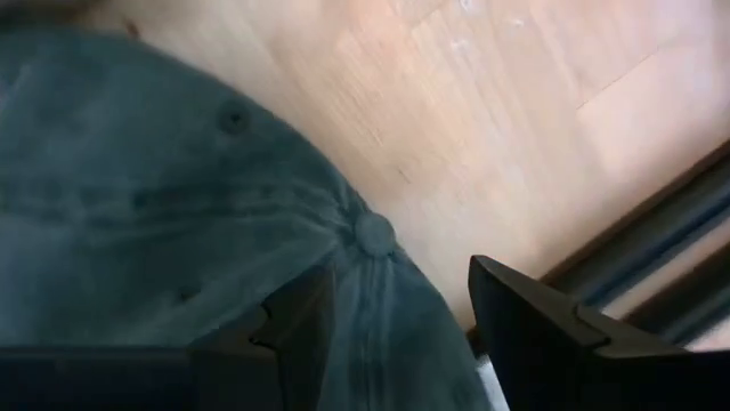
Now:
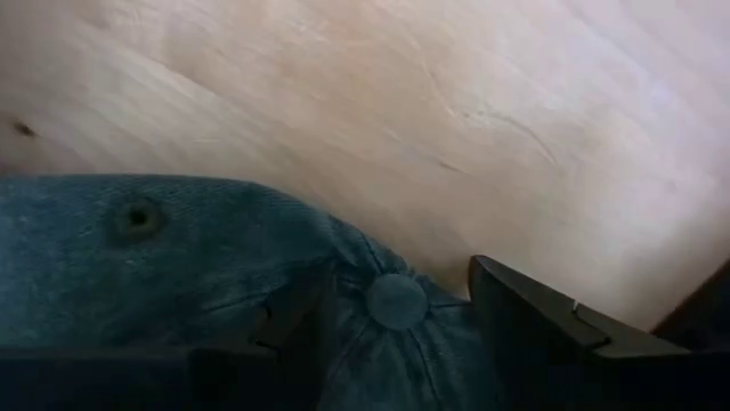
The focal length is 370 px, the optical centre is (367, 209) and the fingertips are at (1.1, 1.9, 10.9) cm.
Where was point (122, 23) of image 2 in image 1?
[253, 5]
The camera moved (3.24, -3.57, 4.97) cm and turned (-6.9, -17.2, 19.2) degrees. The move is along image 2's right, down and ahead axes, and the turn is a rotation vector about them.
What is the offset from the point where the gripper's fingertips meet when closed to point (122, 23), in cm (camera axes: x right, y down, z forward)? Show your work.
In image 1: (253, 5)
Lens distortion: small
Without the rotation = (253, 5) rotated by (6.9, 17.2, -19.2) degrees = (295, -7)
Disparity in x = 295 − 122 = 173 px
Pixels from centre = 295 − 367 = -72 px
Depth = (focal length × move right − pixels from centre × move ahead) ÷ disparity = (370 × 3.24 − (-72) × 4.97) ÷ 173 = (1198.8 − (-357.84)) ÷ 173 = 1556.64 ÷ 173 = 9.0 cm
Right of the camera = (x − centre x) × depth ÷ focal length = (122 − 367) × 9.0 ÷ 370 = -6.0 cm
Down from the camera = (y − centre y) × depth ÷ focal length = (23 − 209) × 9.0 ÷ 370 = -4.5 cm
From the fingertips = (right, down, depth) − fingertips = (-6.0, -4.5, 9.0) − (1.1, 1.9, 10.9) = (-7.1, -6.4, -1.9) cm
Between the fingers? no
